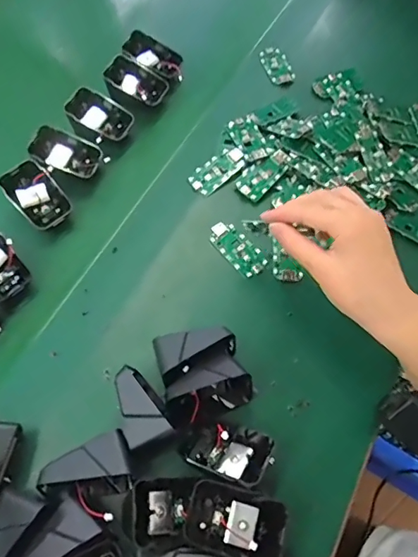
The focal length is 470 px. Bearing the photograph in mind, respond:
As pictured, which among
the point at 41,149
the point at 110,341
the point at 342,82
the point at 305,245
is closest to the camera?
the point at 305,245

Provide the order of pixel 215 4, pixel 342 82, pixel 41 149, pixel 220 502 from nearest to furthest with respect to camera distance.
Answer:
pixel 220 502 → pixel 41 149 → pixel 342 82 → pixel 215 4

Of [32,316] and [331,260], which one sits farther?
[32,316]

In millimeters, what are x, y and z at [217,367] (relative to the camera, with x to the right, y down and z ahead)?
(7, 71, 368)

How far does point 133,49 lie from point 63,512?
1.626 ft

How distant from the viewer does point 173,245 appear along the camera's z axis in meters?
0.462

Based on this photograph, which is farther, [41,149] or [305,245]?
[41,149]

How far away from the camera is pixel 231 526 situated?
1.085 ft

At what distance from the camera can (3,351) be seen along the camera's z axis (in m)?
0.419

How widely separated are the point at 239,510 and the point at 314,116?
0.414 metres

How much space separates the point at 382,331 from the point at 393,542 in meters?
0.235

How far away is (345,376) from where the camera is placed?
1.473 ft

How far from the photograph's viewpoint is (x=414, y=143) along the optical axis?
528mm

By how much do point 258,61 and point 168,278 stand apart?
32.7 centimetres

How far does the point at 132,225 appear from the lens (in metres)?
0.469

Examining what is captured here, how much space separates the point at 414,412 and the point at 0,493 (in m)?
0.315

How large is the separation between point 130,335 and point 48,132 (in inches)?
9.40

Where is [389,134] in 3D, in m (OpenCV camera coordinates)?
(0.202, -0.162, 0.523)

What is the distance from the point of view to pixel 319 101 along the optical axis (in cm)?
55.9

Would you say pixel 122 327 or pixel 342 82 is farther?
pixel 342 82

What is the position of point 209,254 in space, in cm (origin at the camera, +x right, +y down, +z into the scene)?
(0.0, -2.4, 45.9)

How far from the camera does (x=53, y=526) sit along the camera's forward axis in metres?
0.321

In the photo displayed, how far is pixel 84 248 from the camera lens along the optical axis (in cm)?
46.6
